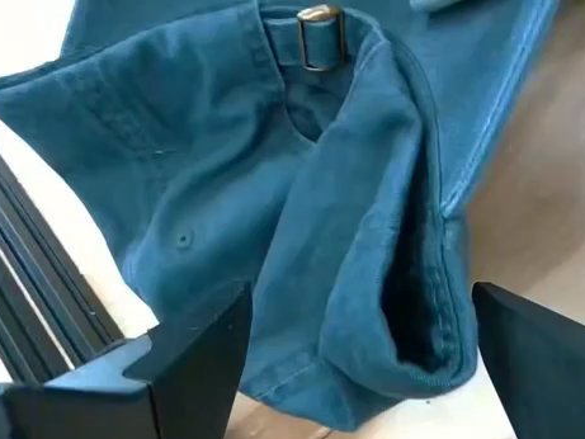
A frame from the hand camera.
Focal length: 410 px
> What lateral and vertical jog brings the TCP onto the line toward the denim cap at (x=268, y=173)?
The move is 35 mm left and 22 mm up.
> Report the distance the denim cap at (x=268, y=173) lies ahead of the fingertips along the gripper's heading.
62 mm in the pointing direction.
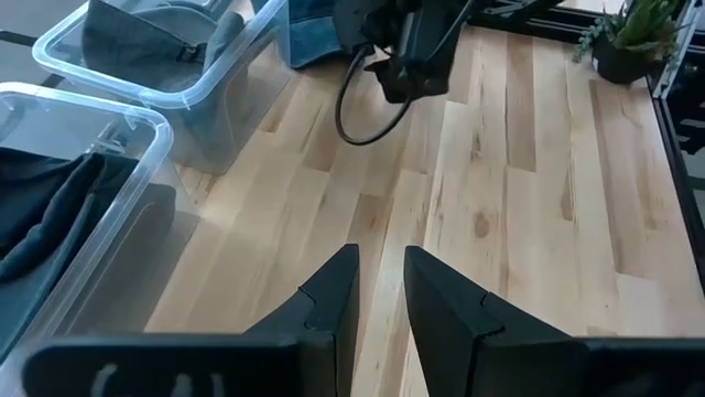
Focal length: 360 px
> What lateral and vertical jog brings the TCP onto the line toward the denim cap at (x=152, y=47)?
The move is 251 mm left and 83 mm up.
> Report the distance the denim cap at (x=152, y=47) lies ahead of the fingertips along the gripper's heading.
358 mm in the pointing direction.
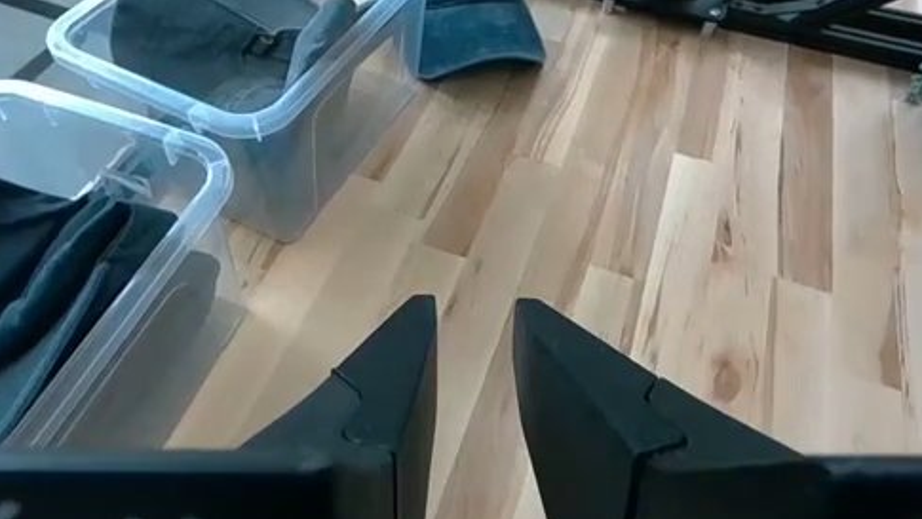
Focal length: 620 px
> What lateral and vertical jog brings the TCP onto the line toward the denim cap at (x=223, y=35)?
The move is 170 mm left and 29 mm up.
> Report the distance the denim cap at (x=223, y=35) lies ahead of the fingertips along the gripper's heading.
398 mm in the pointing direction.
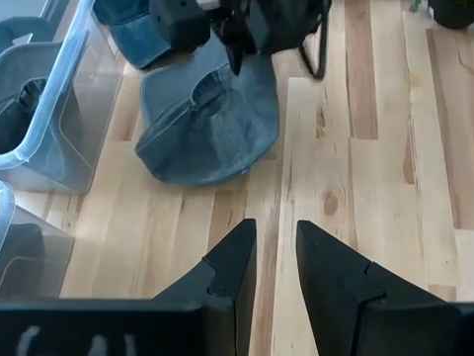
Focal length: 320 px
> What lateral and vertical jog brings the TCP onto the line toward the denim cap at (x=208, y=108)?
The move is 68 mm left and 1 mm up.
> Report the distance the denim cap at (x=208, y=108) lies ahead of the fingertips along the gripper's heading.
331 mm in the pointing direction.
